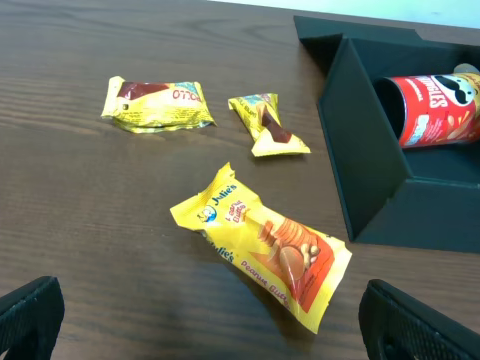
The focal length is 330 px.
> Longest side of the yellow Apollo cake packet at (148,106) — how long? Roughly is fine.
~10 cm.
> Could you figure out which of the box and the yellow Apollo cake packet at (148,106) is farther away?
The yellow Apollo cake packet.
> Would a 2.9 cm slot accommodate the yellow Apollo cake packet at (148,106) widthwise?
No.
